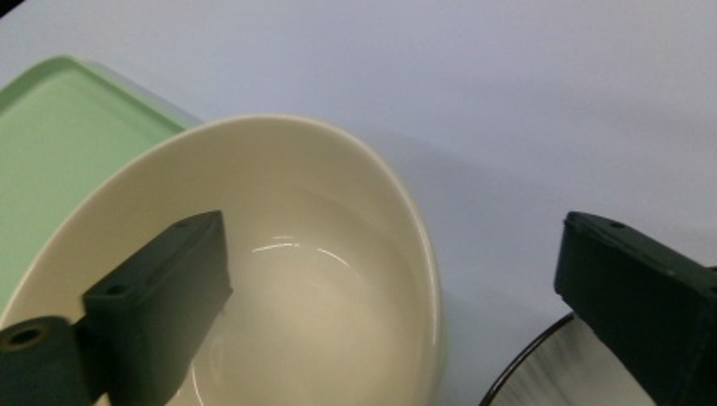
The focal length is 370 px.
1. the depth at the surface at (x=97, y=229)?
4.7 in
2. Please tell me the depth of the surface at (x=278, y=129) as seen from the camera.
4.6 in
3. Does the surface at (x=269, y=273) appear deeper in the image than the surface at (x=291, y=379)?
yes
4. The bowl located at (x=295, y=279) to the surface at (x=503, y=278), how far?
3.2 in
5. Distance of the bowl located at (x=295, y=279) from camera < 5 in?
no
